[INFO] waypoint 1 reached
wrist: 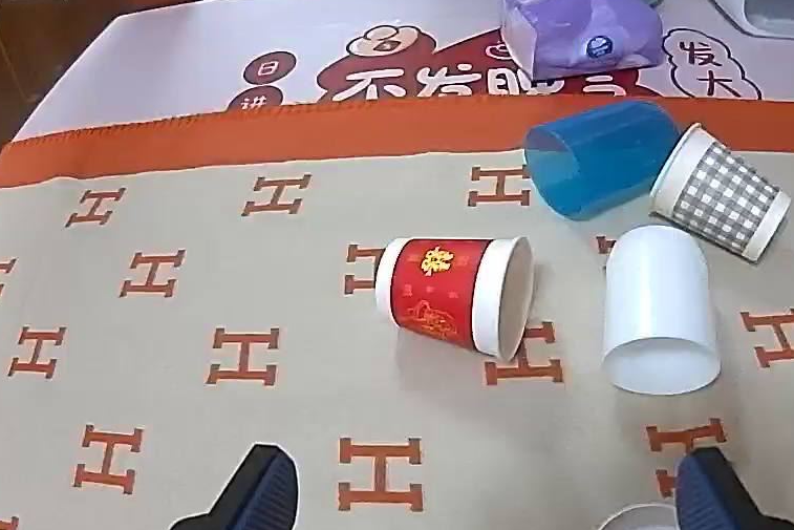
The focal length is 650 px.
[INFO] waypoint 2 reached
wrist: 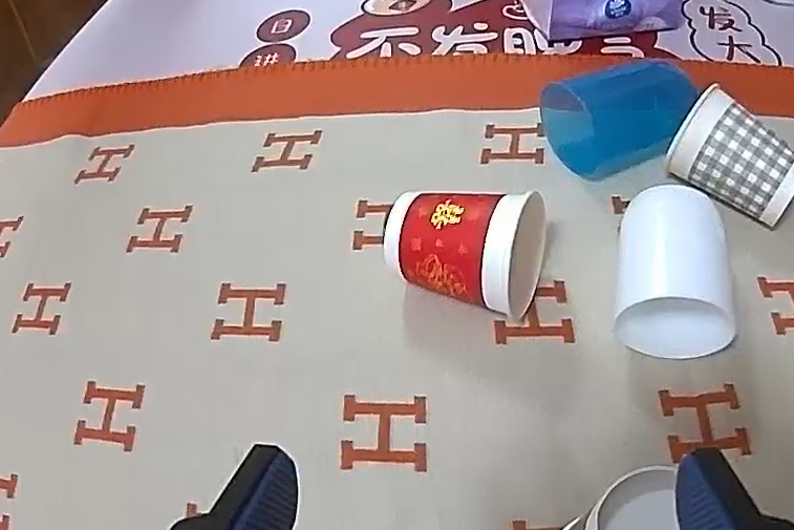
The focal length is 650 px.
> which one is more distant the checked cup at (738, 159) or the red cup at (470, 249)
checked cup
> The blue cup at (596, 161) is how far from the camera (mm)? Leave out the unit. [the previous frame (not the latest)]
444
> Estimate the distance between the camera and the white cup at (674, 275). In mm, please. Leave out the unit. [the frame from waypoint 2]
335
